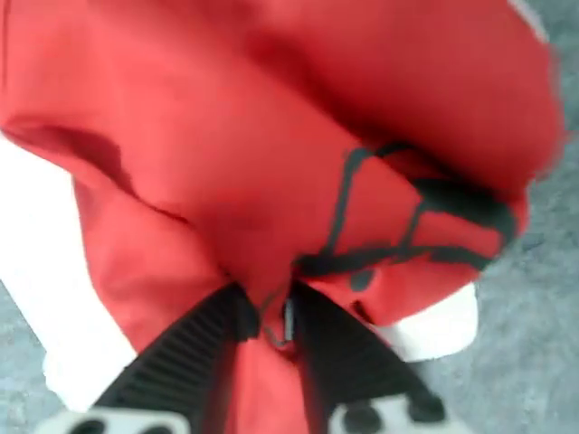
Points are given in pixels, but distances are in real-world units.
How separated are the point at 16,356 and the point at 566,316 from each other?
0.840 ft

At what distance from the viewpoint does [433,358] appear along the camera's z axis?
0.18 meters

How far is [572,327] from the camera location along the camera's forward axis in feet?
0.57

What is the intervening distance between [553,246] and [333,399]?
0.13 meters

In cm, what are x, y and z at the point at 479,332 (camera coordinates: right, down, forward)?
(8.3, 5.0, 17.8)

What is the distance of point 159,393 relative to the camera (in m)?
0.08

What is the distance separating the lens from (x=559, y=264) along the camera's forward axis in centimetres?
16.6

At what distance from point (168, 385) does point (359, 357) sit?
42 mm

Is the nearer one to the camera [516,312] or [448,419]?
[448,419]

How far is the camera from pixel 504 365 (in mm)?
182

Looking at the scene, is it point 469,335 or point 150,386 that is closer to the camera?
point 150,386

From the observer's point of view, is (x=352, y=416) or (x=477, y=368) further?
(x=477, y=368)

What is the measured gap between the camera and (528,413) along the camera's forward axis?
7.38 inches

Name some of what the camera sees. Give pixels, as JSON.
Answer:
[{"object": "white shirt", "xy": [36, 253]}, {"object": "red shirt", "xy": [271, 136]}]

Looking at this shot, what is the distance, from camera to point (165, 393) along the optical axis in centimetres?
8.3

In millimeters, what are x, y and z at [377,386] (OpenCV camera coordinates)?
(18, 34, 83)

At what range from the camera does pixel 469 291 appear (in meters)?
0.16
